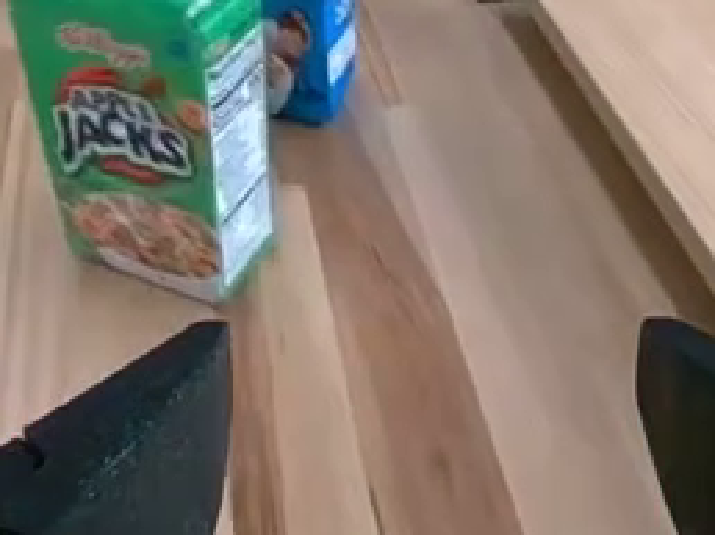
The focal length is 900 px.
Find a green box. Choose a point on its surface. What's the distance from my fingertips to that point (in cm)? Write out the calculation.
Where the fingertips would meet: at (446, 353), depth ≈ 10.9 cm
Green box: at (139, 117), depth ≈ 29.7 cm
Forward = object depth - fingertip depth = 29.7 - 10.9 = 18.8 cm
Right of the fingertips ≈ -8.4 cm
Down from the fingertips ≈ -4.6 cm
Straight-line distance = √(forward² + right² + down²) = √(18.8² + (-8.4)² + (-4.6)²) = 21.1 cm
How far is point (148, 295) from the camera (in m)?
0.348
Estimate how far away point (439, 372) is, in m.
0.320
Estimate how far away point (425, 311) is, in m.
0.341
